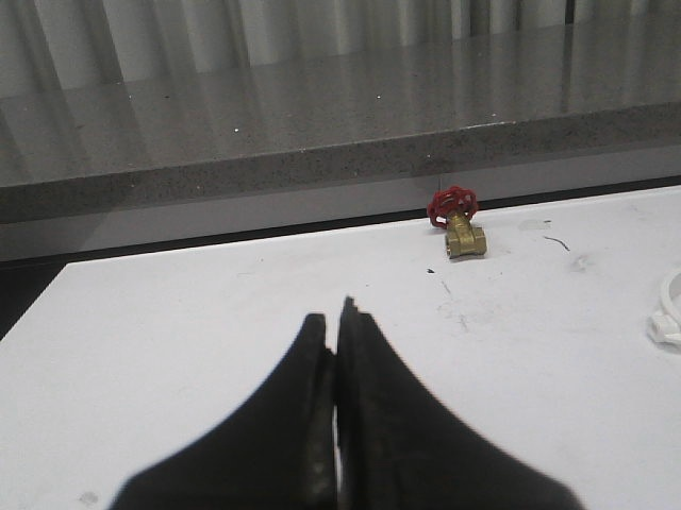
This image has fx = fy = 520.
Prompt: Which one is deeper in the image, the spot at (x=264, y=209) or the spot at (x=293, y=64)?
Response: The spot at (x=293, y=64)

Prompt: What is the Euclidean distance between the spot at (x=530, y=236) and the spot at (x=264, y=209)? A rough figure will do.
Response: 279 millimetres

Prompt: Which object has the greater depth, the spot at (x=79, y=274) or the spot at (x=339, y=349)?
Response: The spot at (x=79, y=274)

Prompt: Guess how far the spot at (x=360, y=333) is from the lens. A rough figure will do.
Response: 108 millimetres

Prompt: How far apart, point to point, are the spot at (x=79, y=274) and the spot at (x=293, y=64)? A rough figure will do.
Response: 675 millimetres

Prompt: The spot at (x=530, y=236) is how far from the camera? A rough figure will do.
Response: 511 millimetres

